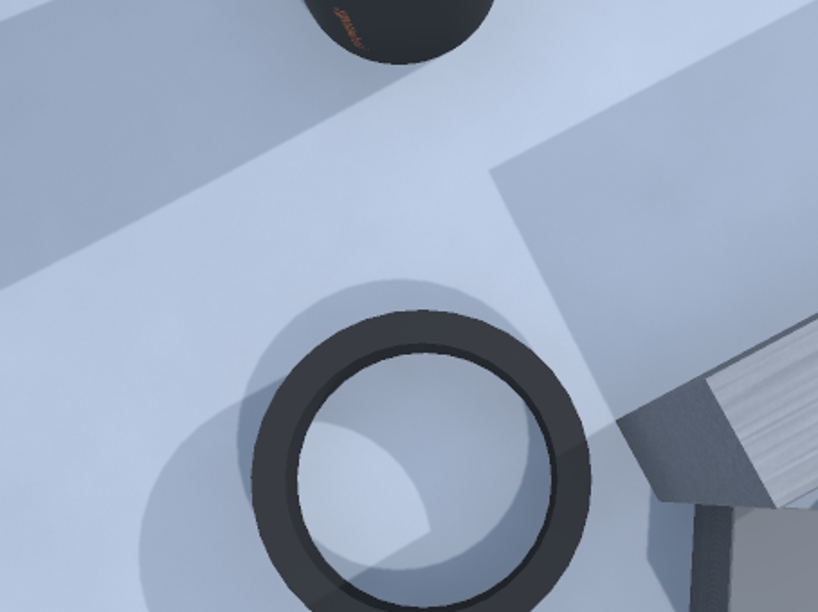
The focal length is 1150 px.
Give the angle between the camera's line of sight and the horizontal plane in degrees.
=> 80 degrees.
